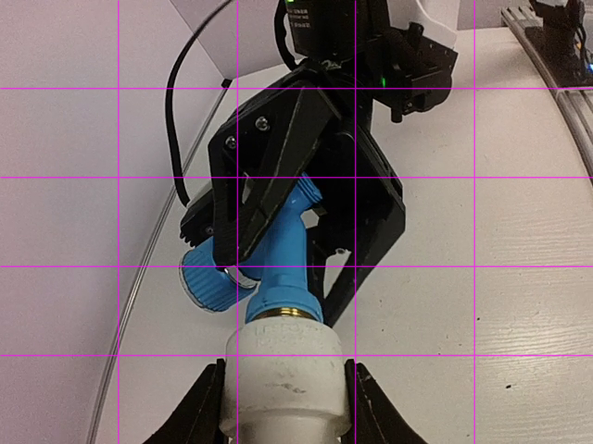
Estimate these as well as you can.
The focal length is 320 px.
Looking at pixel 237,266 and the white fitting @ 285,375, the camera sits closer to the white fitting @ 285,375.
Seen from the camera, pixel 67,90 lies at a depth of 434 millimetres.
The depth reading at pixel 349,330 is 331 millimetres.
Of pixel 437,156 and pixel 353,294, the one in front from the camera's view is pixel 353,294.
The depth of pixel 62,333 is 412 millimetres.
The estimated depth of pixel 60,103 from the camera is 424 millimetres.
